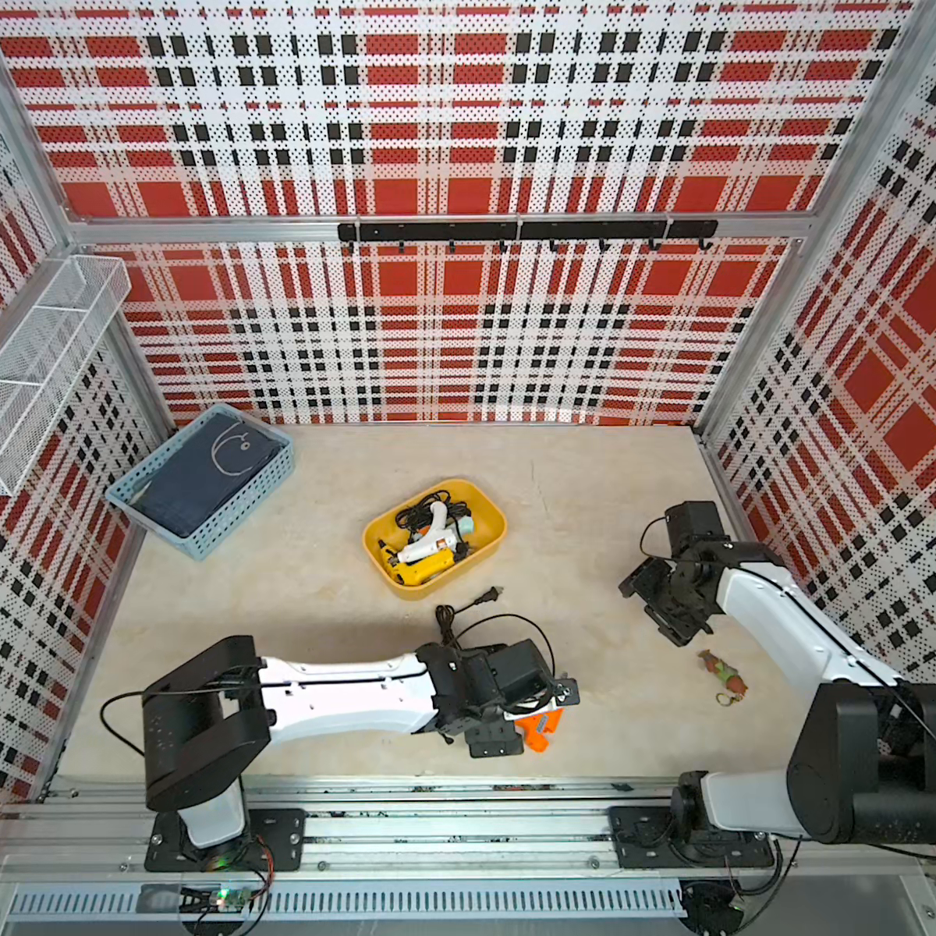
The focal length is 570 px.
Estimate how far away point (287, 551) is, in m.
1.054
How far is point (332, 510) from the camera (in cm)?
109.2
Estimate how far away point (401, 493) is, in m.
1.130
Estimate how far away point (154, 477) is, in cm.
108.7
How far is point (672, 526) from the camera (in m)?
0.742
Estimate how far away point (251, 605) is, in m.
0.981
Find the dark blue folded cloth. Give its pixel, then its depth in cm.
(225, 451), 109.3 cm
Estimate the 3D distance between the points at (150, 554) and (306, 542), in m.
0.286
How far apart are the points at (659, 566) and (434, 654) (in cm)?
39.7
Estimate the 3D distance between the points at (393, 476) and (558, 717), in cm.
54.5
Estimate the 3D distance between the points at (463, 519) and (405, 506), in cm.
10.8
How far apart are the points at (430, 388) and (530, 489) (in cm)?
30.8
